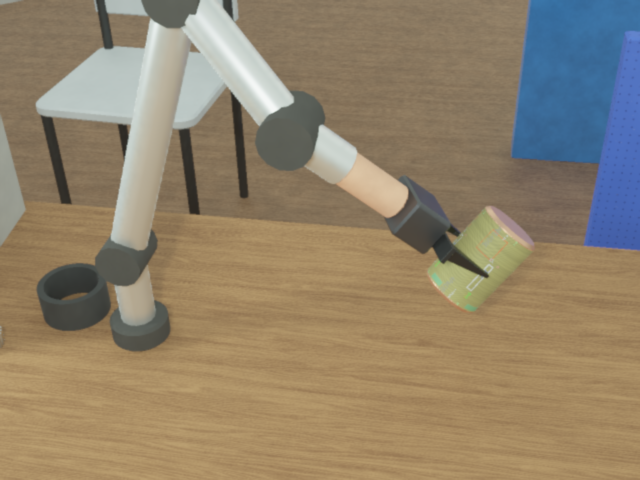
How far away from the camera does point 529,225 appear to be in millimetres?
2456

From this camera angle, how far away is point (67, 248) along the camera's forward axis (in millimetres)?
1327

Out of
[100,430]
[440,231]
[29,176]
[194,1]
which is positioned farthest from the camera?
[29,176]

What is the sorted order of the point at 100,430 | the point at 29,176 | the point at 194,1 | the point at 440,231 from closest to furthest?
1. the point at 194,1
2. the point at 440,231
3. the point at 100,430
4. the point at 29,176

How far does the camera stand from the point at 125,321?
1117 millimetres

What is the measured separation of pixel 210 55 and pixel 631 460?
0.65m

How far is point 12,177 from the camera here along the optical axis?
137.1cm

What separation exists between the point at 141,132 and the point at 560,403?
1.964 feet

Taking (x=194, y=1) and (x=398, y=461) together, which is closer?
(x=194, y=1)

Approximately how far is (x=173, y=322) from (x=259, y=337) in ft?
0.42

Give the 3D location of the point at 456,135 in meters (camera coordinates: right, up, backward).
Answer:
(0.478, 0.366, -2.927)

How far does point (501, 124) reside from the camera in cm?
298.9

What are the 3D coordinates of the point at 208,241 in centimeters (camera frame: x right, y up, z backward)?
(-17.8, -0.2, -133.5)

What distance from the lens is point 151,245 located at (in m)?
1.08

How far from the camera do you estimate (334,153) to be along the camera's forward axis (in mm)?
858

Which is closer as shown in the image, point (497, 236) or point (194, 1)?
point (194, 1)

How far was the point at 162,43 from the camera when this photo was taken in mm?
872

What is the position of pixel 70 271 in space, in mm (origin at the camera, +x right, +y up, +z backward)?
(-360, -45, -1207)

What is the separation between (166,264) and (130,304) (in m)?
0.20

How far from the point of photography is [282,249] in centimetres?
131.2

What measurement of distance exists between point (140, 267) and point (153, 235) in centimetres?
5.8

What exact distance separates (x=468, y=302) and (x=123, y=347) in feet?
1.53
